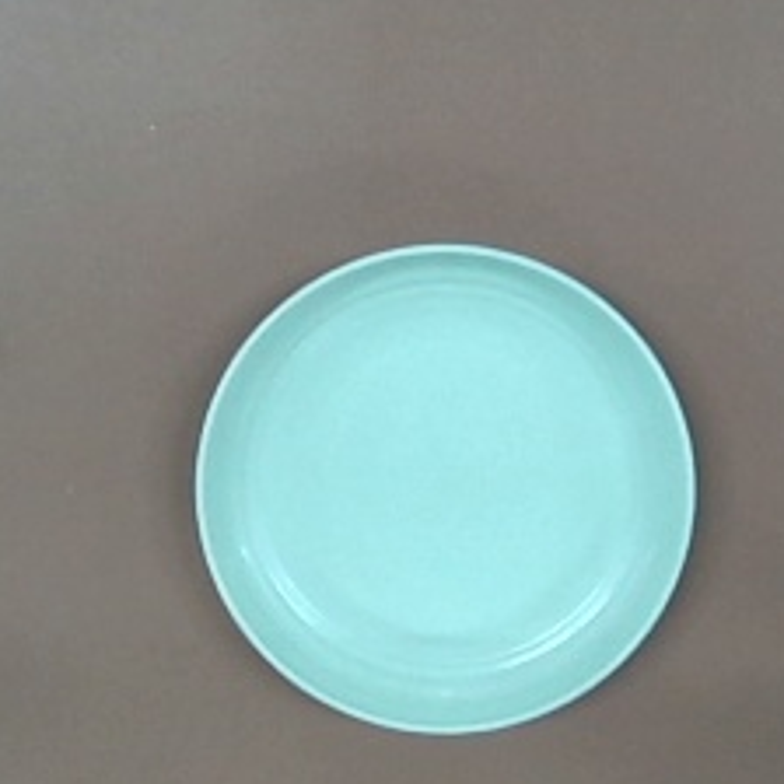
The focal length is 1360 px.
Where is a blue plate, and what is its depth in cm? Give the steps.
Location: (446, 488)
Edges: (273, 315), (621, 663)
Span in the image = √((621 − 273)² + (663 − 315)²) = 492 px
True span ≈ 19.8 cm
Depth = focal length × true span / span in the image = 1360 × 19.8 / 492 = 54.7 cm
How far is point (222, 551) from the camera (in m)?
0.551
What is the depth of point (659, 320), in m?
0.550
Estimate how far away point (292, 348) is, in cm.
54.4
